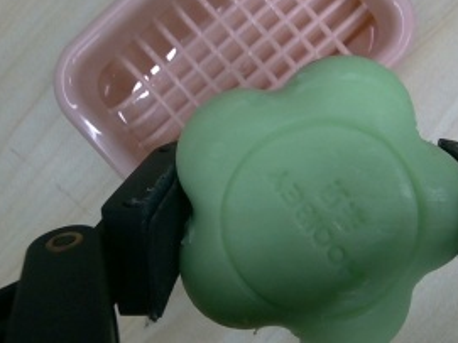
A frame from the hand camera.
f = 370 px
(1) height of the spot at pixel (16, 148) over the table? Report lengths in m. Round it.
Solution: Roughly 0.00 metres
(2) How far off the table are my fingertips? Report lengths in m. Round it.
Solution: Roughly 0.05 metres
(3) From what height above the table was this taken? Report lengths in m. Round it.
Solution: Roughly 0.16 metres
